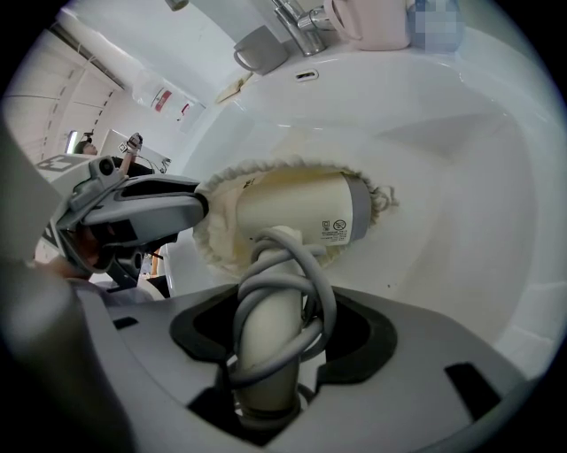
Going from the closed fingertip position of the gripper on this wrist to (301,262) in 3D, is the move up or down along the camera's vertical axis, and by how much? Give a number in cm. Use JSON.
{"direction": "up", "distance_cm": 3.1}

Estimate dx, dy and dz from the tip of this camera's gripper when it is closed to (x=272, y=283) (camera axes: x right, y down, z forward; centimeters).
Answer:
(0.2, -2.0, -3.9)

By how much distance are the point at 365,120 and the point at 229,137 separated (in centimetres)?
39.2

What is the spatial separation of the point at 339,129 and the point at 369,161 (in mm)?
97

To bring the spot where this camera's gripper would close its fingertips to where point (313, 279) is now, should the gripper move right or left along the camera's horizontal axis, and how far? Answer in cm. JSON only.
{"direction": "right", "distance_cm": 2.3}

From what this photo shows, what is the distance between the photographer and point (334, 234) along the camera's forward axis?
0.10 metres

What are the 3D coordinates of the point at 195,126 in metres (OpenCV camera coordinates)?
(-0.364, -0.398, 0.432)

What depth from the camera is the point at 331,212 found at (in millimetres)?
99

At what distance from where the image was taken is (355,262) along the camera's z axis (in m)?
0.15

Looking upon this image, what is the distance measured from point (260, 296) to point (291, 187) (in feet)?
0.26

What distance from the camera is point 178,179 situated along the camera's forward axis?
0.11 meters

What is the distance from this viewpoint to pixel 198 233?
0.11 metres

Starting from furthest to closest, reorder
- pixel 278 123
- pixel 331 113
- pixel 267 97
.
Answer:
pixel 278 123, pixel 267 97, pixel 331 113

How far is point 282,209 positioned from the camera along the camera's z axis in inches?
4.05

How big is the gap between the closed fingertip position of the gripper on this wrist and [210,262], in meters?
0.07

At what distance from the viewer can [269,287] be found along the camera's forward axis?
0.07 m

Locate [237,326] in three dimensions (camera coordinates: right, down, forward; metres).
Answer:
(-0.026, 0.062, 0.066)

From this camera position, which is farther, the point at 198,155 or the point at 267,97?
the point at 198,155

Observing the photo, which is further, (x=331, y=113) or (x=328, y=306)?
(x=331, y=113)

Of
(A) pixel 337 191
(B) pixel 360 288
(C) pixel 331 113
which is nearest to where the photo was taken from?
(A) pixel 337 191

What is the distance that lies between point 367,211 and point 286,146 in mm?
262

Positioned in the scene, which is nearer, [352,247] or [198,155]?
[352,247]

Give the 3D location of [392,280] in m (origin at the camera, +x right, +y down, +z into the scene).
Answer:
(0.130, 0.069, 0.124)

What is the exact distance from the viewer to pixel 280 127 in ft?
1.06

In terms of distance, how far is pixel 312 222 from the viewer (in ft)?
0.34

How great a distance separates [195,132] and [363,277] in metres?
0.66

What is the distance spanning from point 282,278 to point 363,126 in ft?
0.86
